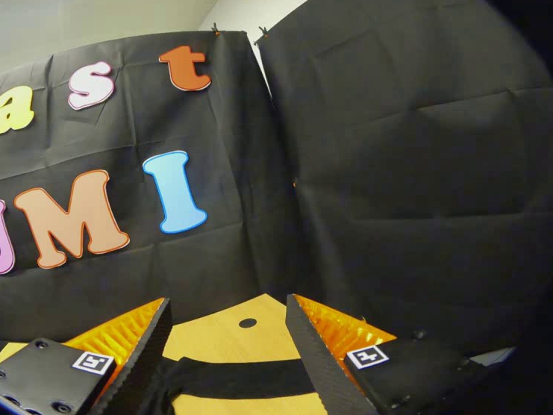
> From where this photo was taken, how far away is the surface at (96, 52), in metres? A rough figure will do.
~0.64 m
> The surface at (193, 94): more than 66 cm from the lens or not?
yep
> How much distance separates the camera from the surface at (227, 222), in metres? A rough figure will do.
~0.87 m
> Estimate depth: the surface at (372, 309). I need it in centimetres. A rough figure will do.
~93 cm
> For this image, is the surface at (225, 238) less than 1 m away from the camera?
yep
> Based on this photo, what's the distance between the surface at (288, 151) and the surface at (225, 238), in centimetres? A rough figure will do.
~54 cm
